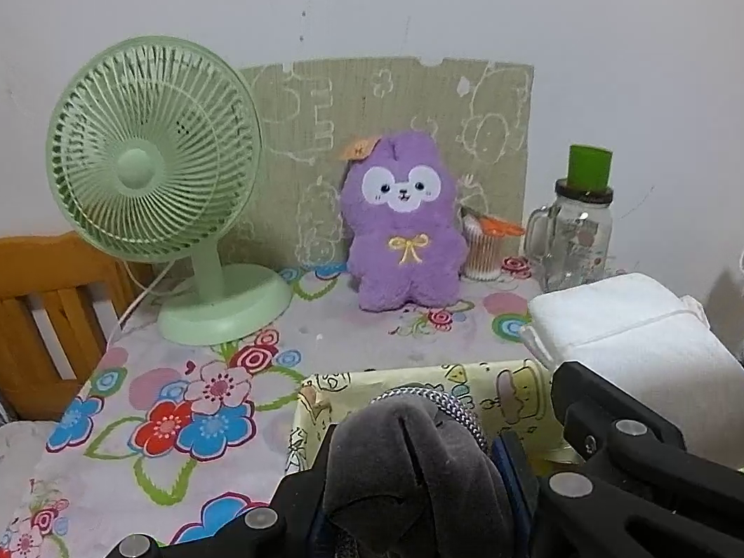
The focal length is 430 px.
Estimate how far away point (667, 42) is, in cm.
46.6
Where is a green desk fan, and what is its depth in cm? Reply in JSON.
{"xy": [155, 142], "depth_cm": 27.7}
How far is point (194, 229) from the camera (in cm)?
34.7
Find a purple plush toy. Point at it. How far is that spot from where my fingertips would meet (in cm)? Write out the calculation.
Where the fingertips would meet: pixel (418, 439), depth: about 13.1 cm
Purple plush toy: pixel (397, 196), depth: about 46.5 cm
Forward = object depth - fingertip depth = 46.5 - 13.1 = 33.4 cm
Right of the fingertips: about -2.4 cm
Down from the fingertips: about -18.0 cm
Total distance = sqrt(forward^2 + right^2 + down^2) = sqrt(33.4^2 + (-2.4)^2 + (-18.0)^2) = 38.0 cm
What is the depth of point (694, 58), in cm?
48.0
